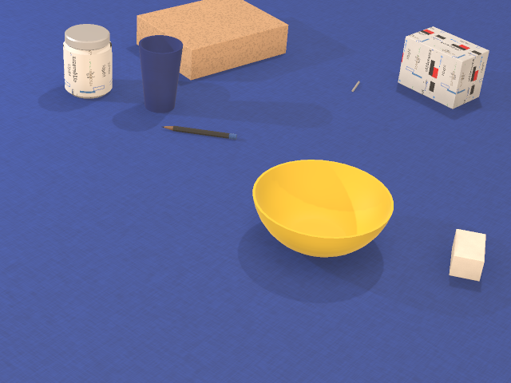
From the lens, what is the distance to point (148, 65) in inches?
55.50

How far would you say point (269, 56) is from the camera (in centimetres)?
164.6

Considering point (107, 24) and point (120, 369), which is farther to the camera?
point (107, 24)

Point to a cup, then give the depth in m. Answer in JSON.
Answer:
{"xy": [160, 71], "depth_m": 1.411}

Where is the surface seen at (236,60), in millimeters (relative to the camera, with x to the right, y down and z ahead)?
(-31, -219, 1600)

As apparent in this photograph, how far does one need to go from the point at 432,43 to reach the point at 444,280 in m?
0.518

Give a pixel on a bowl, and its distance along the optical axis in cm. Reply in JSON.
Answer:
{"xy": [322, 207], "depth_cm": 125.3}

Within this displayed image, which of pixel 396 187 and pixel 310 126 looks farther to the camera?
pixel 310 126

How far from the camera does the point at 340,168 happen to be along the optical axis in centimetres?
125.0

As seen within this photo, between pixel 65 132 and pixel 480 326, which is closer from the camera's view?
pixel 480 326

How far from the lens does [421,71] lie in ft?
5.110

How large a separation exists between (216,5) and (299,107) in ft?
0.979

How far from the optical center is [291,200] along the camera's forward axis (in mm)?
1246

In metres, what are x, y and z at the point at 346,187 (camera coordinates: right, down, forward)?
(0.119, -0.005, 1.250)

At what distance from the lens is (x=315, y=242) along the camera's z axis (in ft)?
3.662

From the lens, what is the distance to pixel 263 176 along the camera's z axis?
1.213m

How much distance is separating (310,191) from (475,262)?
23.6cm

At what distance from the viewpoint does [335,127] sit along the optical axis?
57.45 inches

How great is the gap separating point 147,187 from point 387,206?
32.4 cm
